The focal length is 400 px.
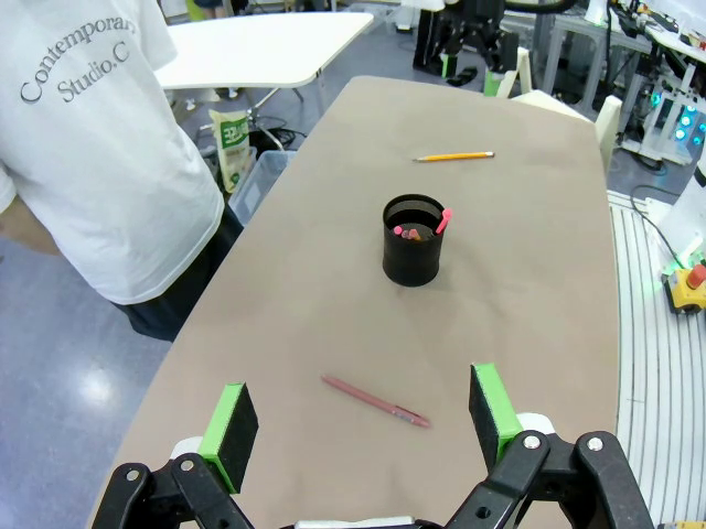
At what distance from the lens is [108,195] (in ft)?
1.73

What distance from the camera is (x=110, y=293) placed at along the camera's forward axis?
644 millimetres

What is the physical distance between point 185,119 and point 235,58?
189.5 cm

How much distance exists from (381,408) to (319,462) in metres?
0.10

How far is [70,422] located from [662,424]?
2.04m

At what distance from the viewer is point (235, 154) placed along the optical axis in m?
1.91

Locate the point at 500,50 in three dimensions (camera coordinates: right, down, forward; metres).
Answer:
(0.199, -0.302, 0.462)

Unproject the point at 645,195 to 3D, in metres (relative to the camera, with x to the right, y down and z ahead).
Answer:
(1.756, -0.458, 1.927)

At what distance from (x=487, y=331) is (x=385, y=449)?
204mm

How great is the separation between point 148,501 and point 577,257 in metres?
0.64

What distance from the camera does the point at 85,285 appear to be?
1.80 metres

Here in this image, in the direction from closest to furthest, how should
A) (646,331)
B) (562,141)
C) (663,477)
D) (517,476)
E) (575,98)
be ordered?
1. (517,476)
2. (663,477)
3. (646,331)
4. (562,141)
5. (575,98)

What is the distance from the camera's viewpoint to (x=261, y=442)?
440 millimetres

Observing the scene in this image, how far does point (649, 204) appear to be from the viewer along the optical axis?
2.608 ft

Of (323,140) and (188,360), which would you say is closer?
(188,360)

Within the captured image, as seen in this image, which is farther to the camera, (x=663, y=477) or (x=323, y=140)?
(x=323, y=140)

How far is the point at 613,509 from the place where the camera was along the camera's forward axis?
0.06 metres

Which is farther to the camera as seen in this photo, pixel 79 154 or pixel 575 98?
pixel 575 98

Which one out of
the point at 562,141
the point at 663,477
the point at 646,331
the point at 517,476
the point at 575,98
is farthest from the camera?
the point at 575,98

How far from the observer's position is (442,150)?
28.70 inches

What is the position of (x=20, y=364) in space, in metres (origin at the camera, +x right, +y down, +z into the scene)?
(-1.766, 0.491, 1.543)

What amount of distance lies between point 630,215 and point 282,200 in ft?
2.58

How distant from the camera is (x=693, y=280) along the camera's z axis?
1.904 feet
